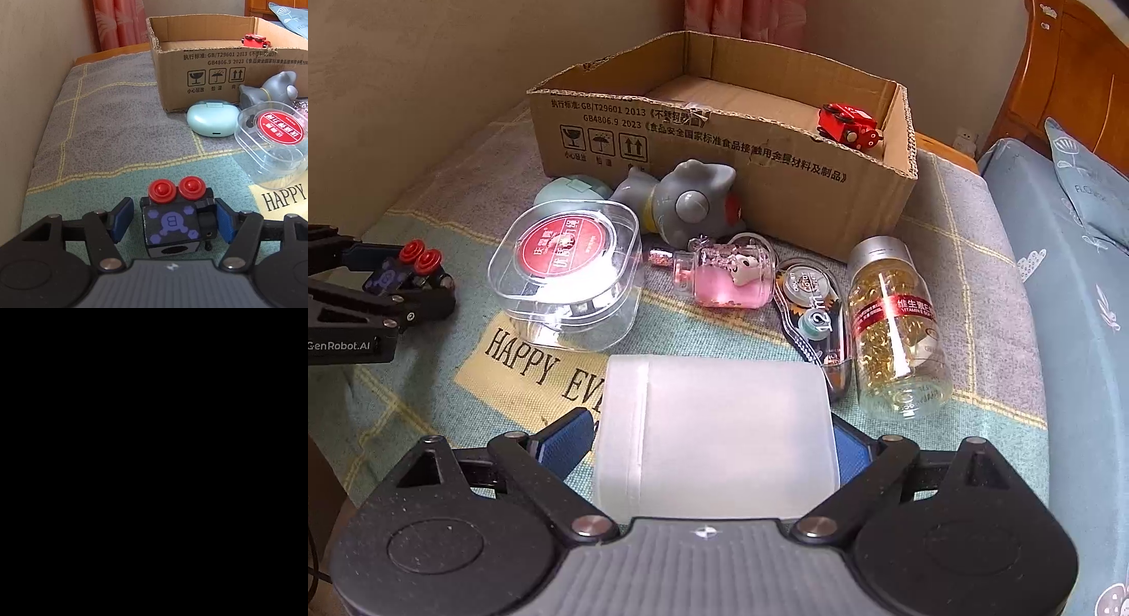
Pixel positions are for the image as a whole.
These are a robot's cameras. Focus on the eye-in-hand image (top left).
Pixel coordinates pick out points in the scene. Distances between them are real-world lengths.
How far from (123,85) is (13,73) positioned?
159mm

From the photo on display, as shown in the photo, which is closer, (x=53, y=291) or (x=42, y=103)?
(x=53, y=291)

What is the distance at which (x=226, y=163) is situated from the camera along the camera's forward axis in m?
0.19

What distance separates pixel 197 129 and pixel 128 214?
116 mm

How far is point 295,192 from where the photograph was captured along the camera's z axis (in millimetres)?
154

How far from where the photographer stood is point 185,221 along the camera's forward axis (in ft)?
0.40

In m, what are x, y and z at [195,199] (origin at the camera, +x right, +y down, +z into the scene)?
(0.026, 0.029, 0.130)

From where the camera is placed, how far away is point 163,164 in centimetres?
19.5

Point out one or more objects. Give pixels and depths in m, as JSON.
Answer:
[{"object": "mint case", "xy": [212, 121], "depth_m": 0.201}, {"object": "black cube toy", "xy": [172, 223], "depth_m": 0.120}, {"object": "wall", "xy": [5, 76], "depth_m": 0.178}, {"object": "cardboard box", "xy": [239, 76], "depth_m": 0.211}]

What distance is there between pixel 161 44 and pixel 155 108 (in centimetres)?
21.3

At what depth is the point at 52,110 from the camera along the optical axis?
295 millimetres

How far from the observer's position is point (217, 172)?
18.2cm

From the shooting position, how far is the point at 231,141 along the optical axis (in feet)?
0.67

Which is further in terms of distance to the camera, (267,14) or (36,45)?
(267,14)

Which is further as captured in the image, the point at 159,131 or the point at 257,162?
the point at 159,131

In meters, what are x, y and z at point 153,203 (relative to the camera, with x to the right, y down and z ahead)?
(0.000, 0.032, 0.133)

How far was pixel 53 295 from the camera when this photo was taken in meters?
0.04

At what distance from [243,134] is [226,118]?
43 mm
